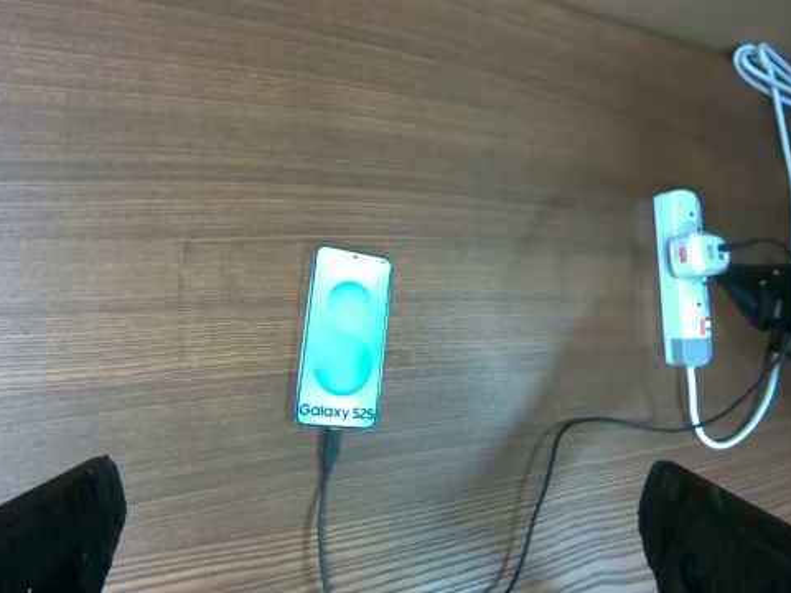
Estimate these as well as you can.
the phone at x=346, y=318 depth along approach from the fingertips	0.320 m
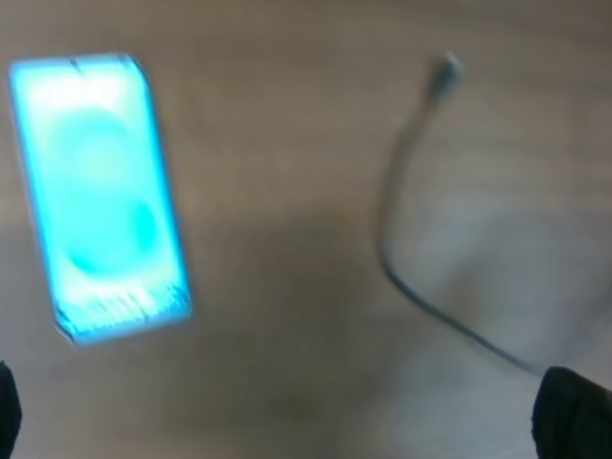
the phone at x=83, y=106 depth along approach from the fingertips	0.216 m
